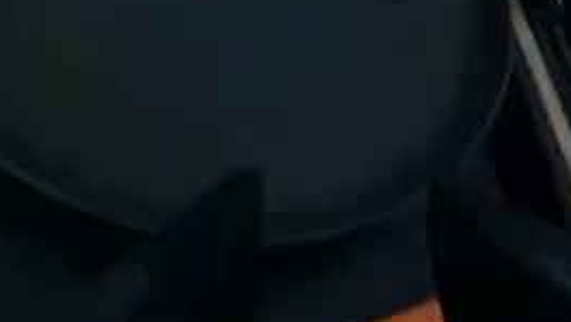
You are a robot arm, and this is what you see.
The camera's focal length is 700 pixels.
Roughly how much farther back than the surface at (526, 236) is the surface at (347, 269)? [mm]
176 millimetres

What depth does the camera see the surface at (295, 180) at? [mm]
257 millimetres

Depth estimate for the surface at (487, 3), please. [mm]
303 millimetres

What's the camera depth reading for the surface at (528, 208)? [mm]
288 millimetres

